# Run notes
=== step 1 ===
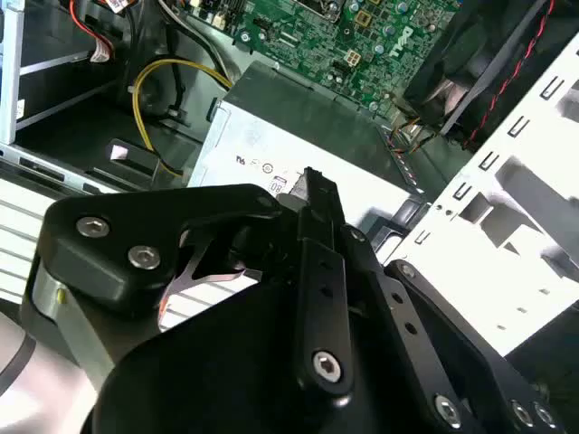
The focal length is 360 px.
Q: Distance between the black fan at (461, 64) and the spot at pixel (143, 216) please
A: 21.2 cm.
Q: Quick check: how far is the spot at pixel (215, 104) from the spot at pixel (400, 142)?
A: 18.1 cm.
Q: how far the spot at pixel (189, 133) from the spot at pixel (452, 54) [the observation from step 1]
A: 25.3 cm.
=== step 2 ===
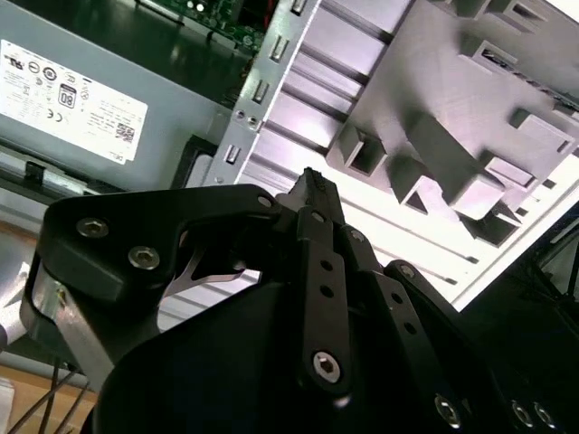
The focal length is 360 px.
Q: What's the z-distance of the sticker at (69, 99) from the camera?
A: 19.7 cm.
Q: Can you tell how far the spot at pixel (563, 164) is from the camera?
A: 36.9 cm.
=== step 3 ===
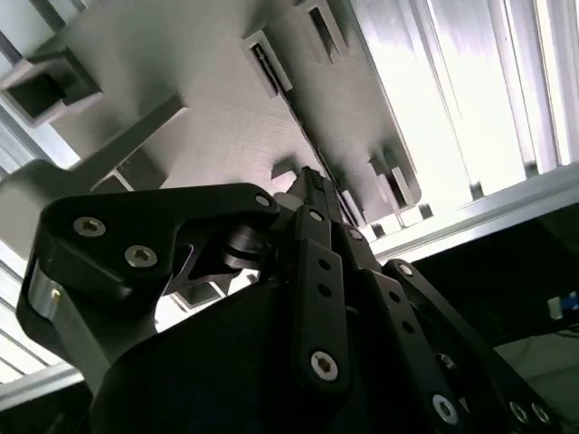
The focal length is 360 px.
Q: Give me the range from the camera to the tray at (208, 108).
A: 23.7 cm.
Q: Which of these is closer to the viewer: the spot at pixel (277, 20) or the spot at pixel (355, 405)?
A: The spot at pixel (355, 405).
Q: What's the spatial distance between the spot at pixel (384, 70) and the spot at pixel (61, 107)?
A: 19.3 cm.
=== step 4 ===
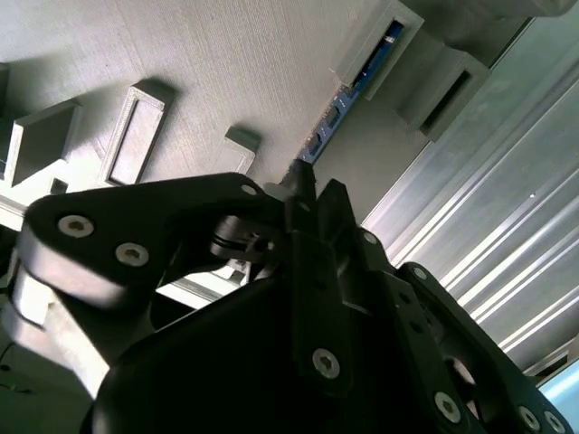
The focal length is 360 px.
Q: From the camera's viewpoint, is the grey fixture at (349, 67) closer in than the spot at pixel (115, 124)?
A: Yes.
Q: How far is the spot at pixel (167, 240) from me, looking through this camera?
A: 8.3 cm.
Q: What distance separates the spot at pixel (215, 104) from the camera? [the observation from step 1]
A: 35.4 cm.
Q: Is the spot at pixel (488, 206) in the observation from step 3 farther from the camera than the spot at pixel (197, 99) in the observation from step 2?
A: Yes.
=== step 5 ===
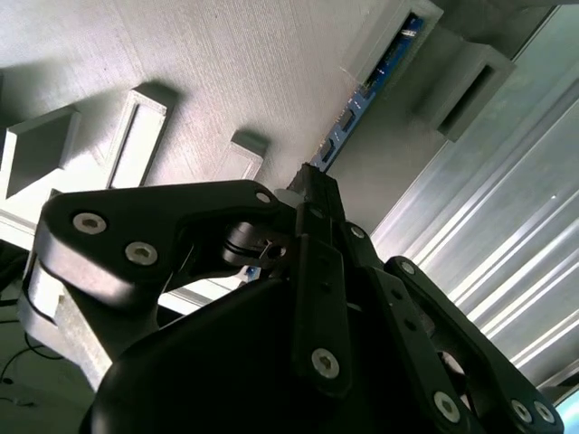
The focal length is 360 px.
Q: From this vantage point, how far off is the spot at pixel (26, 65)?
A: 15.8 cm.
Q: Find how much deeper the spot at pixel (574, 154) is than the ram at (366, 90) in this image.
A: 3.6 cm.
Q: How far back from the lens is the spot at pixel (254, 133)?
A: 17.1 cm.
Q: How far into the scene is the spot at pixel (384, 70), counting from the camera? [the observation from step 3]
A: 22.5 cm.
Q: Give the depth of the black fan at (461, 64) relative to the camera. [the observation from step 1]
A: 21.6 cm.
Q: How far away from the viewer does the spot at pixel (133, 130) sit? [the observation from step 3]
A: 17.7 cm.
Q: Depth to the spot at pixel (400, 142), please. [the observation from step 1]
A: 30.8 cm.
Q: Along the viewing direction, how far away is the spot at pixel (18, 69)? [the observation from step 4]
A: 16.8 cm.
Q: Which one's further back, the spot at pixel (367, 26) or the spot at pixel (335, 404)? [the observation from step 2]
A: The spot at pixel (367, 26).
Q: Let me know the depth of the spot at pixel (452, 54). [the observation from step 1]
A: 22.9 cm.
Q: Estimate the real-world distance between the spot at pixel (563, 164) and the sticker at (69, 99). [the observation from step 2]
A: 44.3 cm.
